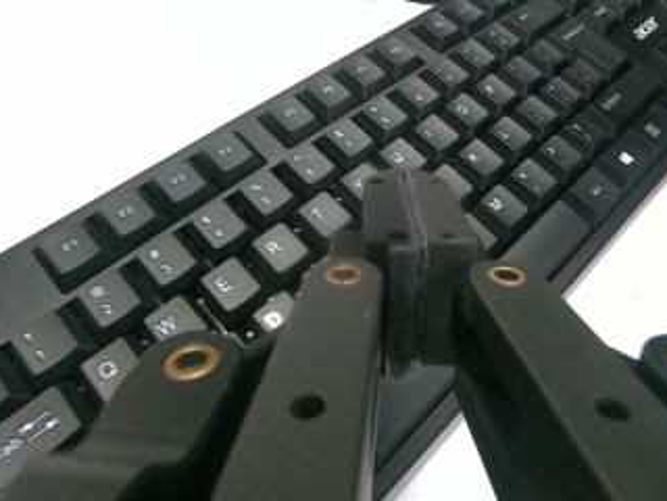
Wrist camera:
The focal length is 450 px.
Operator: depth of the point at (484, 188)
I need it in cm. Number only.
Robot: 16.3
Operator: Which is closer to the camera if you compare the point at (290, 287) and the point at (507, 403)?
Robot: point at (507, 403)
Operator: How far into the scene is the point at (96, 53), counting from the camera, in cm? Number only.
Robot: 20.9
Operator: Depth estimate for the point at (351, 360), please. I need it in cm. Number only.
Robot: 5.8
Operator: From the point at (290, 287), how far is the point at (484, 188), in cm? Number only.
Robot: 8.0
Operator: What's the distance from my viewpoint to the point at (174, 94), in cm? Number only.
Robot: 20.0
